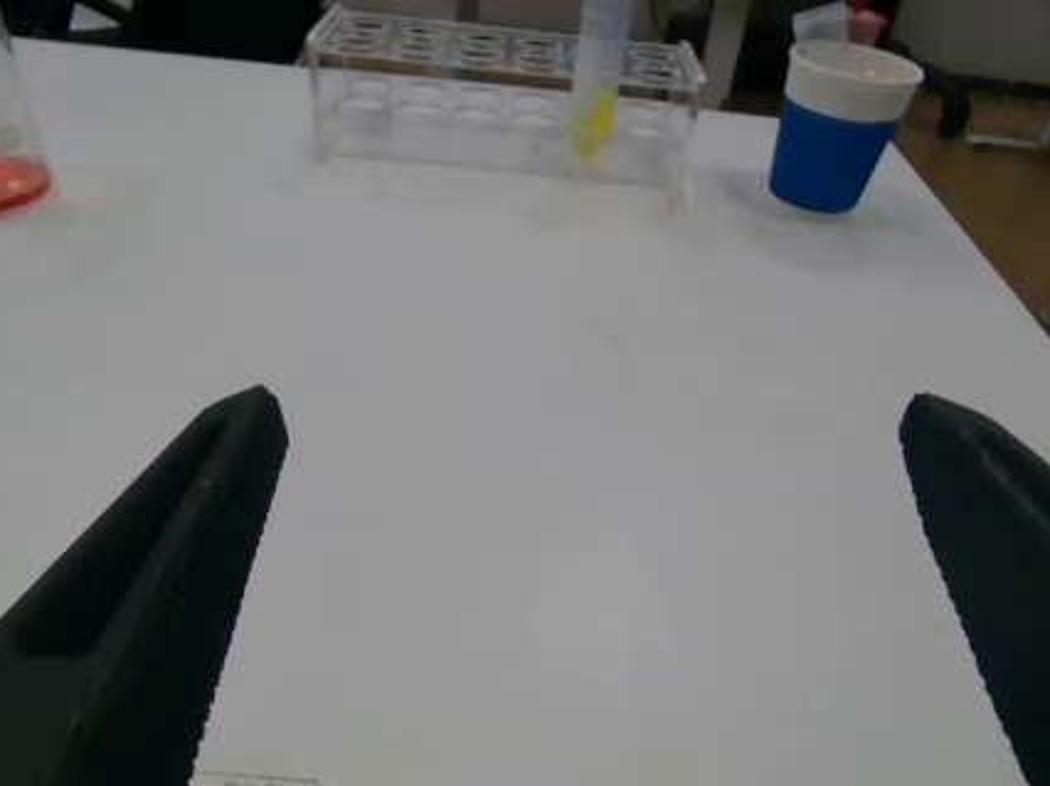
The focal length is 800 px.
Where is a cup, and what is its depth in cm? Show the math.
Position in the image: (849, 82)
Endpoints: (830, 212), (859, 47)
Span in pixels = √((859 − 830)² + (212 − 47)²) = 168 px
True span ≈ 10.1 cm
Depth = focal length × true span ÷ span in pixels = 800 × 10.1 ÷ 168 = 48.1 cm
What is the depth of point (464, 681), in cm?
24.9
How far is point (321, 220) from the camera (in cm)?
45.2
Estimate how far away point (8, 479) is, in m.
0.291
